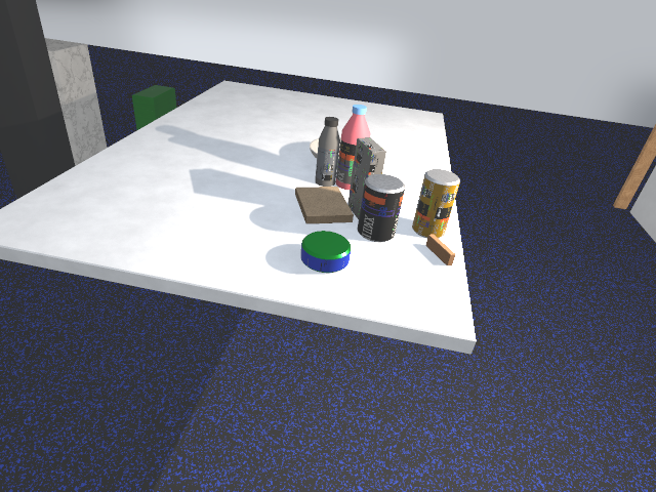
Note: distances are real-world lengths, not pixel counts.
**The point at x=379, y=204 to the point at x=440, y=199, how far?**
About 5 inches.

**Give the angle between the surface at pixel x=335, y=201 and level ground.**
About 0 degrees.

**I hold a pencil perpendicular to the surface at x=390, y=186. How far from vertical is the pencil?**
About 2 degrees.

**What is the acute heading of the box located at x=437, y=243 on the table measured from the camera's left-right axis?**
About 66 degrees.

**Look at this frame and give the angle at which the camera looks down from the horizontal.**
About 34 degrees.

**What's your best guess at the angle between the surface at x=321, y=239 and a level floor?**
About 0 degrees.

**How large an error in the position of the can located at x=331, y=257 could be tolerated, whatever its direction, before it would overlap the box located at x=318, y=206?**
About 3 inches.

